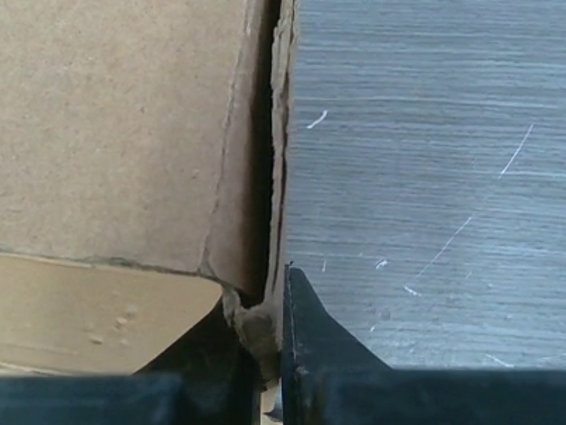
> How far into the scene is the spot at pixel (x=397, y=66), counting from the camera?
The distance from the camera to the spot at pixel (x=397, y=66) is 10.3 inches.
> Depth reading at the spot at pixel (x=485, y=300)?
The range from the camera to the spot at pixel (x=485, y=300) is 9.7 inches.
> How far away from the viewer does the spot at pixel (x=151, y=283) sit?
The spot at pixel (x=151, y=283) sits 9.5 inches from the camera.
> how far away is the spot at pixel (x=454, y=287) from the camera in this shot
From the lens, the spot at pixel (x=454, y=287) is about 9.7 inches away.
